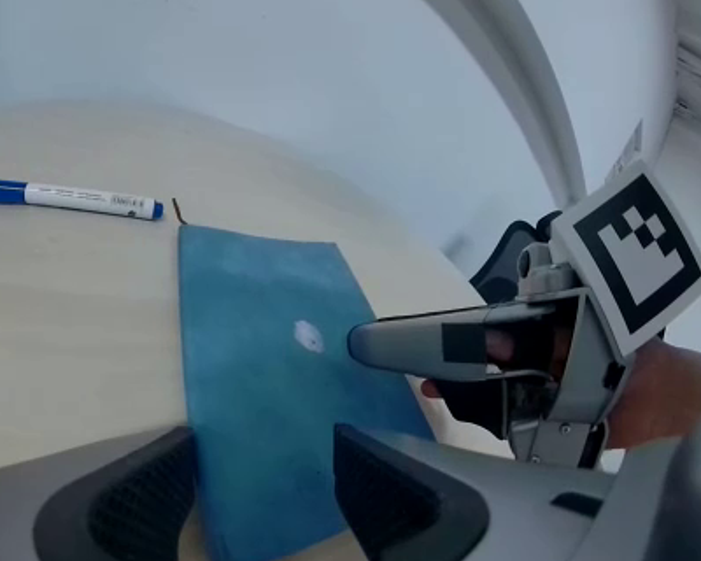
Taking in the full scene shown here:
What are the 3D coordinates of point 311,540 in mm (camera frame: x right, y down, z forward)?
(-9, 116, 88)

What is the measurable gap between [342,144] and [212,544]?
36.90 inches

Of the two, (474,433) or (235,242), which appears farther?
(474,433)

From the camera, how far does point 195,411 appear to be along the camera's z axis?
0.307ft

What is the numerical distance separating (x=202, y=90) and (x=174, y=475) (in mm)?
781

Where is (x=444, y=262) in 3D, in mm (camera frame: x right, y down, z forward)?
(224, -44, 652)

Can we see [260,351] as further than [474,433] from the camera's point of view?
No

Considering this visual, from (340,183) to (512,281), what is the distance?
99.5cm

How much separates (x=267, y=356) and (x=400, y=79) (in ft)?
3.08

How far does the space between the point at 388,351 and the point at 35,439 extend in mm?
175

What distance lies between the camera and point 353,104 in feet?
2.46

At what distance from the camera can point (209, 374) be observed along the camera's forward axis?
0.362 ft

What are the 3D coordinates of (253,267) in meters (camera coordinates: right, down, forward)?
(-0.072, -0.011, 0.189)

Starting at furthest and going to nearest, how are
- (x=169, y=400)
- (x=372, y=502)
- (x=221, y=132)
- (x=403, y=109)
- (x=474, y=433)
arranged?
(x=403, y=109) → (x=221, y=132) → (x=474, y=433) → (x=169, y=400) → (x=372, y=502)

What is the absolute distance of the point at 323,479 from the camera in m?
0.11

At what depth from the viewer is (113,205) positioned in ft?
0.47

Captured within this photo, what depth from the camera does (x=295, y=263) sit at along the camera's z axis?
223mm

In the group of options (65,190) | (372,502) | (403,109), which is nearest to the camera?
(372,502)

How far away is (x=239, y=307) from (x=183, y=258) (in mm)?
54

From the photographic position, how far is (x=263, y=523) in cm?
7.7

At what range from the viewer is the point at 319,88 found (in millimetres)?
673

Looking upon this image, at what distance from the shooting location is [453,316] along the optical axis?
0.437ft

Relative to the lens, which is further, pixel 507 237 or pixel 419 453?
pixel 507 237
